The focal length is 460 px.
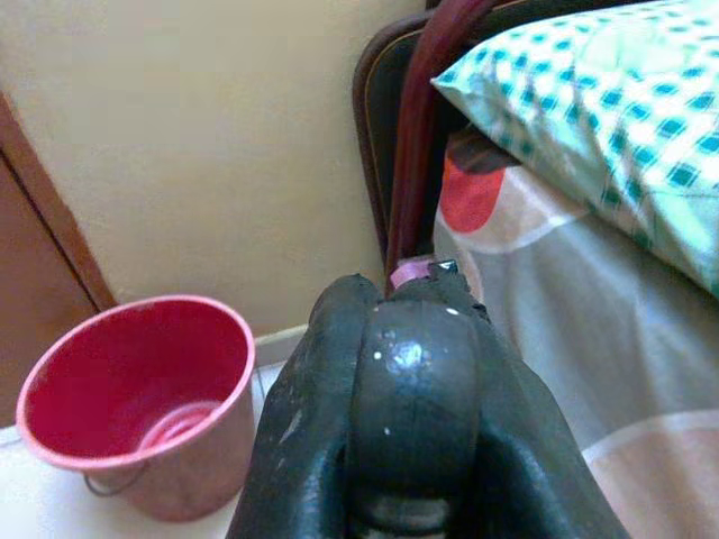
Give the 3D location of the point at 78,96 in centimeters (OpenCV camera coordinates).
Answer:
(-33.6, -19.8, 54.3)

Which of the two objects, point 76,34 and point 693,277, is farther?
point 76,34

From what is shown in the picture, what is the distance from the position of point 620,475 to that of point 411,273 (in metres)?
0.353

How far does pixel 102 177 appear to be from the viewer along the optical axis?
615 millimetres

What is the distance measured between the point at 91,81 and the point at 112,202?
6.68 inches

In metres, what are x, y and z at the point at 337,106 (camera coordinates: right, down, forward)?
(-0.032, -0.220, 0.644)

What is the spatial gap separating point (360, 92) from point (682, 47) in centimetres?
35.6

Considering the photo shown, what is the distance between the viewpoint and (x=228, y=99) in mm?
597

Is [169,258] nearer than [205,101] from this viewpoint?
No

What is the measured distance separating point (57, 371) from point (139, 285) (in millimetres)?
168

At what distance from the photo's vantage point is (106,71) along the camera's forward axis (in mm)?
534

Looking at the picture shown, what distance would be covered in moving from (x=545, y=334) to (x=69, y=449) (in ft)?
2.056

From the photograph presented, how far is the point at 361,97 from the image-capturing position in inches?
24.14

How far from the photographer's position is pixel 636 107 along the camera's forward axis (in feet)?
1.156

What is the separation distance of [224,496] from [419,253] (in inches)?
19.88

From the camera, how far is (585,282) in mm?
398

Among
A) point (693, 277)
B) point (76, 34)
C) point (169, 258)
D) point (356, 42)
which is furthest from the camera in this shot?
point (169, 258)

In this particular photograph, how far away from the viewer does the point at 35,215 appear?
24.52 inches

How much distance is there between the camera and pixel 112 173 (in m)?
0.616

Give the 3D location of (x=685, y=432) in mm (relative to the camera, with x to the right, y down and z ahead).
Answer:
(233, 123, 326)

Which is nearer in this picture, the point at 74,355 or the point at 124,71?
the point at 124,71

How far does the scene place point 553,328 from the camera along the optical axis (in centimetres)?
43.3

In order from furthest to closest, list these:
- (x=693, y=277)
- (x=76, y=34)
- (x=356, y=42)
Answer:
1. (x=356, y=42)
2. (x=76, y=34)
3. (x=693, y=277)
